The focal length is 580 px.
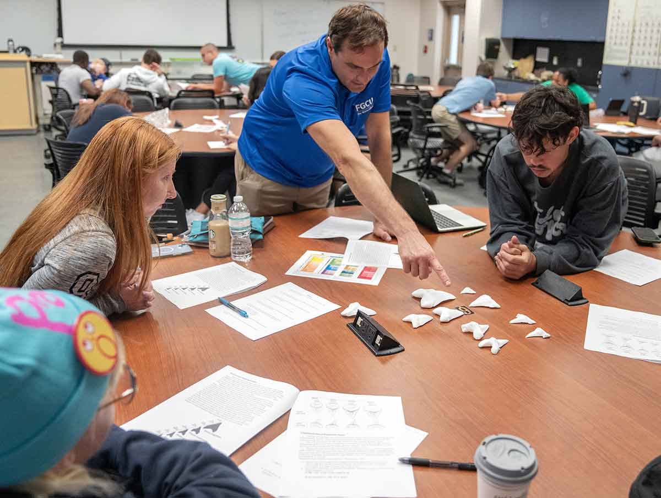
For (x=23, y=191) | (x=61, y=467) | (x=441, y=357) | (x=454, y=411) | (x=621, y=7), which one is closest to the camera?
(x=61, y=467)

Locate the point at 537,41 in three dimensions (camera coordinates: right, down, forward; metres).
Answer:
(3.48, -3.48, 9.75)

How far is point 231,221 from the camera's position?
79.3 inches

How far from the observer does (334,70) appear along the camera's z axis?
2156 mm

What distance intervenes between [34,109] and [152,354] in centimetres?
907

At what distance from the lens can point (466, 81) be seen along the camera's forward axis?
635cm

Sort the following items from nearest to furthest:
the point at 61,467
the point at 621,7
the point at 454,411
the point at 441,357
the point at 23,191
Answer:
the point at 61,467, the point at 454,411, the point at 441,357, the point at 23,191, the point at 621,7

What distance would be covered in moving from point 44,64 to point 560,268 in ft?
31.2

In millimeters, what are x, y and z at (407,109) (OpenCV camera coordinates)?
(1027, -1850, 7723)

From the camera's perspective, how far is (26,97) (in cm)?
877

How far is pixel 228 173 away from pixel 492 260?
256 centimetres

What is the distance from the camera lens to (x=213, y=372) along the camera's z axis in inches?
53.1

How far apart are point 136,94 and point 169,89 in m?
1.01

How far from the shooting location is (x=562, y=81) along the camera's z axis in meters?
5.99

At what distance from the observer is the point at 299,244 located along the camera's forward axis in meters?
2.19

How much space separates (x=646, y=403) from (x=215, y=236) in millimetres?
1387

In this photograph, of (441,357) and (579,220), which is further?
(579,220)

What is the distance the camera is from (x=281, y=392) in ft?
4.13

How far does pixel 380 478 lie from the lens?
1.03 meters

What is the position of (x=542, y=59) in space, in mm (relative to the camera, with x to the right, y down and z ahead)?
(3507, -3120, 9609)

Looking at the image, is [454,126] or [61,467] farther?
[454,126]

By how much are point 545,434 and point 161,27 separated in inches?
430
